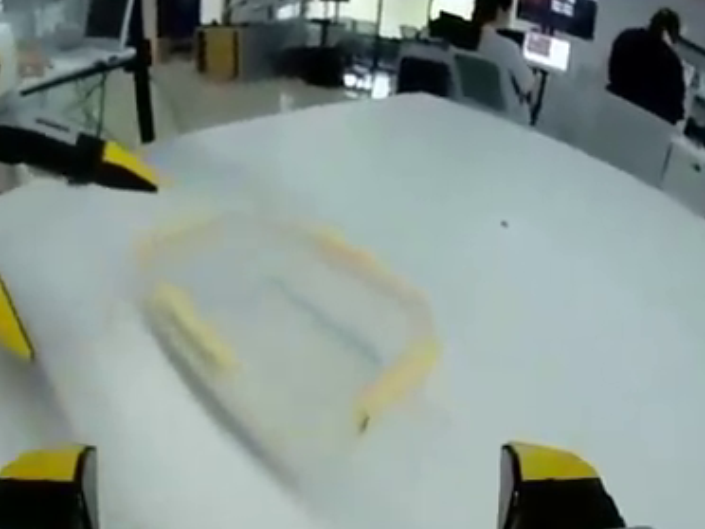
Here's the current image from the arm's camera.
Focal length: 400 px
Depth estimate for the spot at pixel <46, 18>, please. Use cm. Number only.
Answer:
338.8
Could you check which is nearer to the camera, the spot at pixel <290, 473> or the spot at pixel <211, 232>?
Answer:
spot at pixel <290, 473>
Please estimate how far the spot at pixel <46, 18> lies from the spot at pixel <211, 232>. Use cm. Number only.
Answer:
585.3
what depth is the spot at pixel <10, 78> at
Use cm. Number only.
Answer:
14.7
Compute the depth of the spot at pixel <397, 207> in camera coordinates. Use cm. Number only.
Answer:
46.8
